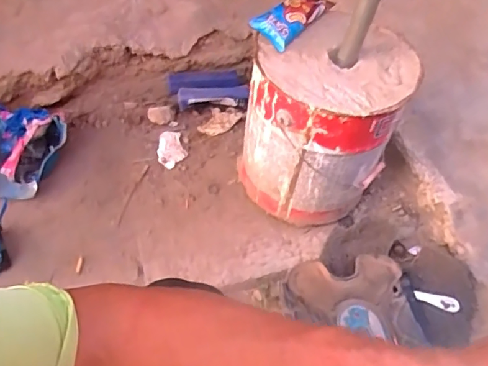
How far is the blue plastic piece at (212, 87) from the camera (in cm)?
124.2
